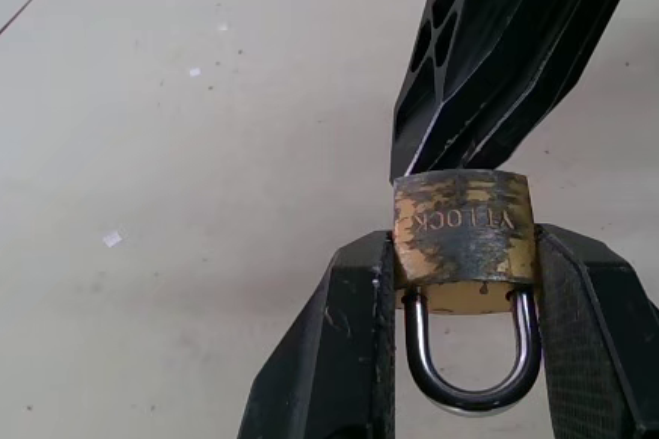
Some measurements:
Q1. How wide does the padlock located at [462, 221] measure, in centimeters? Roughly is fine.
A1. roughly 2 cm

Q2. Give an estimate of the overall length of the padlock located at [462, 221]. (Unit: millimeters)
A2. My estimate is 37 mm.

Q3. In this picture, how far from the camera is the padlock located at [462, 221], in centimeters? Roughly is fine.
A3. Approximately 9 cm.

